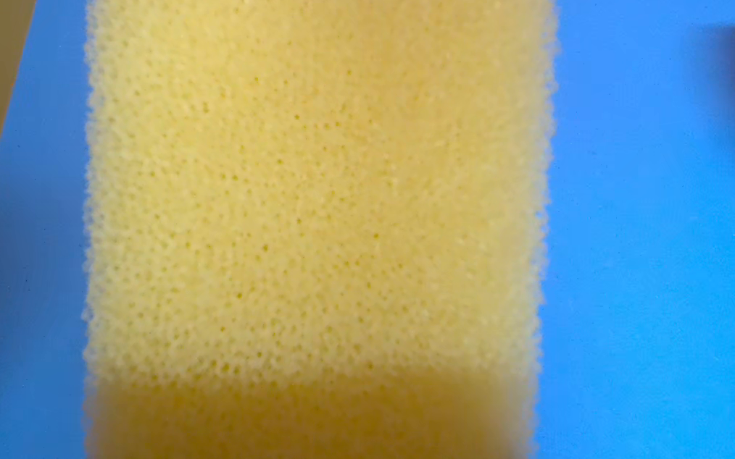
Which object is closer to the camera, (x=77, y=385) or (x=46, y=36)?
(x=77, y=385)

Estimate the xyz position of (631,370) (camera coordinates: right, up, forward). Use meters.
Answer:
(0.060, -0.030, 0.125)

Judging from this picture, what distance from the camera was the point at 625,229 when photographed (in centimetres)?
13.5

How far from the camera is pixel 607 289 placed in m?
0.130

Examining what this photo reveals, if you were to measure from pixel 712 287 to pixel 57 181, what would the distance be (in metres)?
0.167

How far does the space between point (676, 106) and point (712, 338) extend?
0.059 m

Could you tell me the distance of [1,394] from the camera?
0.105m

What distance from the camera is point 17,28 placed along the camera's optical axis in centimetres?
12.5

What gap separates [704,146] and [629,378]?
0.065 metres

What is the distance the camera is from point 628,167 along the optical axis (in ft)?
0.459

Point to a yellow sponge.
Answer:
(318, 150)

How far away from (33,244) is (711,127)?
0.601 ft

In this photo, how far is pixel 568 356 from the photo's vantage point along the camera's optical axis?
124 mm

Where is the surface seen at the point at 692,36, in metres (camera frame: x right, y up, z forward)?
(0.095, 0.054, 0.155)

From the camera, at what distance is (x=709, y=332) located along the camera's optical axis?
0.425ft

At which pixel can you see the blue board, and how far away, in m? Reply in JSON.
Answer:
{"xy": [671, 211], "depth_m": 0.137}

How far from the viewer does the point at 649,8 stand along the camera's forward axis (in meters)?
0.156
